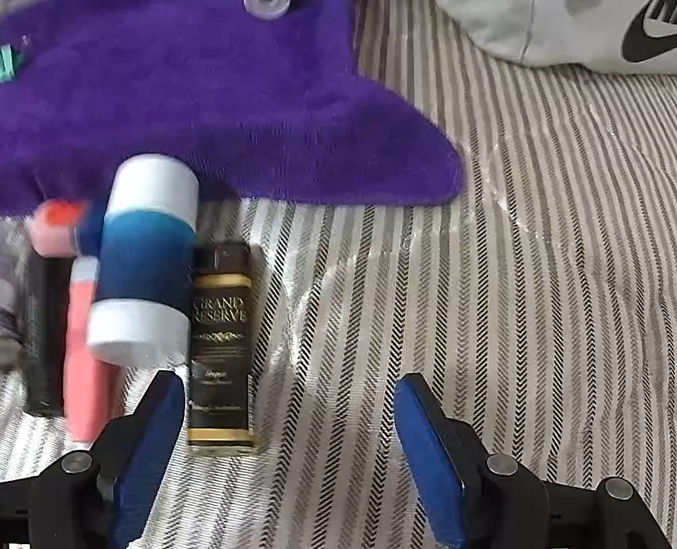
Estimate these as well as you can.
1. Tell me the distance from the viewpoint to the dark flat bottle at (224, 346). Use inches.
5.4 in
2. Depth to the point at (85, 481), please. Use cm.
6.2 cm
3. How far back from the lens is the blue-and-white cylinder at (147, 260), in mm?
130 mm
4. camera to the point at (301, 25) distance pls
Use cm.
23.0 cm
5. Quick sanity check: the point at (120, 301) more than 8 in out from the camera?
nope
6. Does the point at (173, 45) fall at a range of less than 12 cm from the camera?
nope
